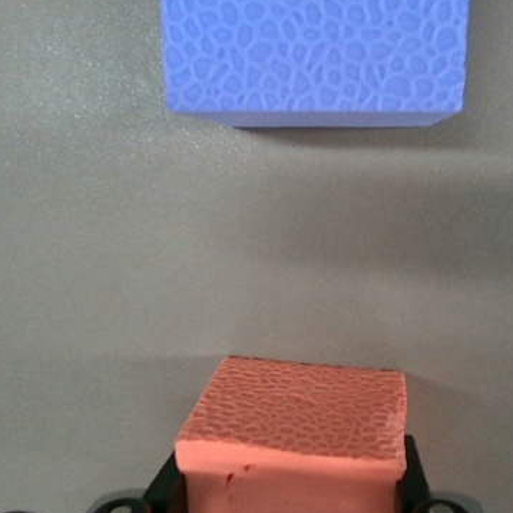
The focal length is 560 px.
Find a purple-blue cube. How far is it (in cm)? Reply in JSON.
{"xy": [313, 22], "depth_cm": 10.8}
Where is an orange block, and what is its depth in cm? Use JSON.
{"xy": [293, 476], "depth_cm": 12.6}
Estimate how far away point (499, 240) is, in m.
0.172
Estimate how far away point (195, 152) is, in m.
0.170
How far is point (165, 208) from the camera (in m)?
0.174
